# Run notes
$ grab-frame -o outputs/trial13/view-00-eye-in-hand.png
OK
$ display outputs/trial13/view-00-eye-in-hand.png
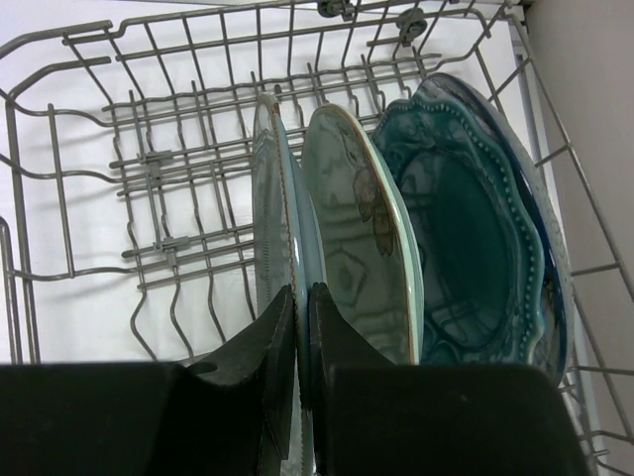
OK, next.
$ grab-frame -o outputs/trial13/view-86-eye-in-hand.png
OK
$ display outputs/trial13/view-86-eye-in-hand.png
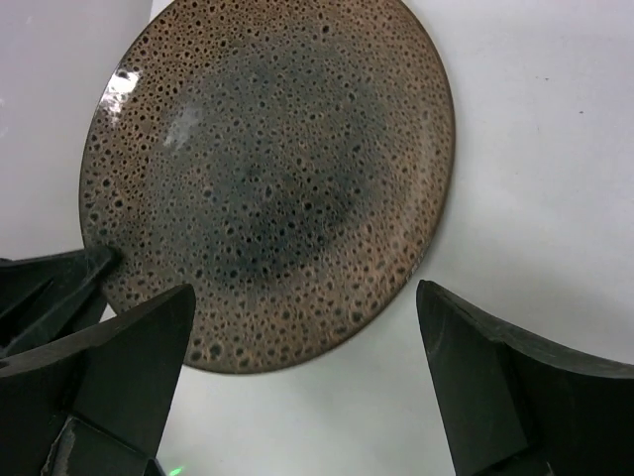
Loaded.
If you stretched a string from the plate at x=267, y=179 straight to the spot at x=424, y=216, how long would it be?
91 mm
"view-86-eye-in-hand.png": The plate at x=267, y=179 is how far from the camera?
225 mm
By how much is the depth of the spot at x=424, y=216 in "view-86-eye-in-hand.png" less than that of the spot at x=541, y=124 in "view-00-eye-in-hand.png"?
256 mm
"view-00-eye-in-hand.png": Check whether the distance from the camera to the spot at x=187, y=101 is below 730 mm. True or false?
True
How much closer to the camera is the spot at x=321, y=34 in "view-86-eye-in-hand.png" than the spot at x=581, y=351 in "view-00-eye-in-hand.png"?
150 mm
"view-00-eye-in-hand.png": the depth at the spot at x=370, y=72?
414 mm
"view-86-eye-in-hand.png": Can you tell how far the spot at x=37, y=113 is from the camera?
433 mm
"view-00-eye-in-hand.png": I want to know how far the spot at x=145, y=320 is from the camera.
334 mm
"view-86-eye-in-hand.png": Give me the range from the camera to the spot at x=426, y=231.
186 mm
